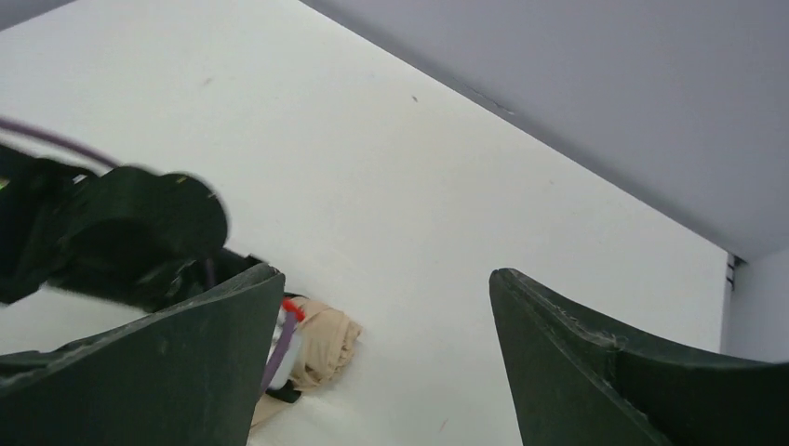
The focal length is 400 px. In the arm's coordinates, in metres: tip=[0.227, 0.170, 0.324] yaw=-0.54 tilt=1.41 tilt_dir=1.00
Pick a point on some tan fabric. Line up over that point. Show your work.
Tan fabric: at (329, 330)
Going straight down, the gripper lands at: (328, 390)
Offset right in the picture ≈ -0.006 m
Offset up in the picture ≈ 0.053 m
Picture right, in the arm's axes = (cos(yaw), sin(yaw)) = (cos(-0.54), sin(-0.54)) = (0.858, -0.514)
Picture up, in the arm's axes = (-sin(yaw), cos(yaw)) = (0.514, 0.858)
Move = offset right · picture right + offset up · picture up = -0.006 · (0.858, -0.514) + 0.053 · (0.514, 0.858) = (0.022, 0.049) m
Goal = tip + move = (0.227, 0.170) + (0.022, 0.049) = (0.249, 0.219) m
Distance to move = √(0.022² + 0.049²) = 0.054 m
Lined up to begin with (within 0.02 m)? 0.054 ≥ 0.02, so no
